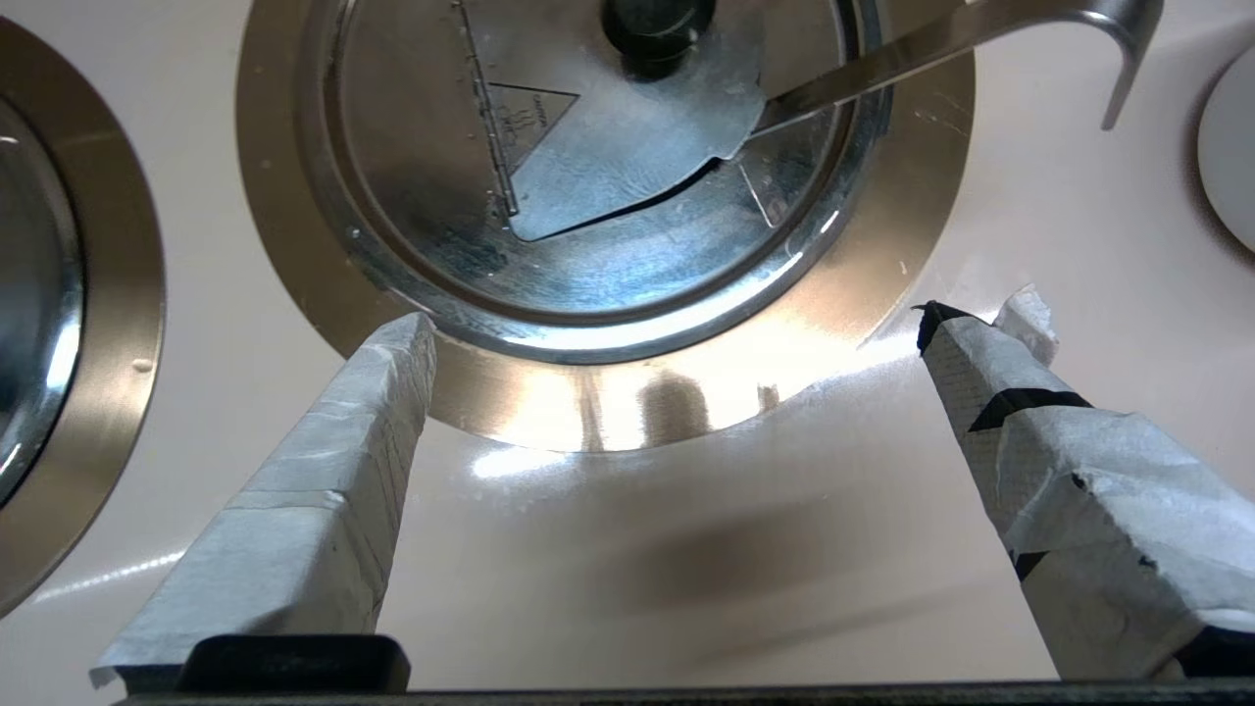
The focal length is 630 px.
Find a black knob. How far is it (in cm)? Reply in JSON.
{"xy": [655, 27], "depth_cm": 24.3}
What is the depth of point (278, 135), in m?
0.263
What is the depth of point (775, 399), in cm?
24.0
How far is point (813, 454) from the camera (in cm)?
23.6
